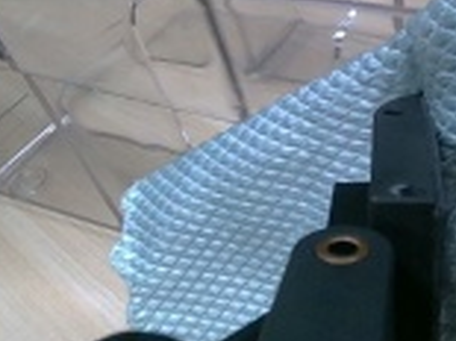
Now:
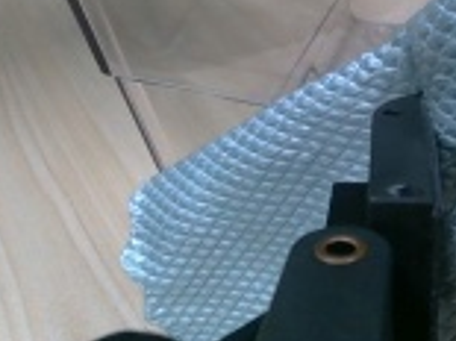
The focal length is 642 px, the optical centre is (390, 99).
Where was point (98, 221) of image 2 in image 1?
out of view
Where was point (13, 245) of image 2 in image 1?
out of view
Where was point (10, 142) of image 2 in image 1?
out of view
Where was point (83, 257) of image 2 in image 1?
out of view
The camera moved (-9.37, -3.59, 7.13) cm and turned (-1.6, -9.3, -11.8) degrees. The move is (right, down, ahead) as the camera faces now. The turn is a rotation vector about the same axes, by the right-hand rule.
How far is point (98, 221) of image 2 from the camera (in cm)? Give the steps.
Match in image 1: out of view, so can't triangulate
Estimated depth ≈ 21.8 cm
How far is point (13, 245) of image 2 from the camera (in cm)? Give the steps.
Match in image 1: out of view, so can't triangulate
Estimated depth ≈ 21.3 cm
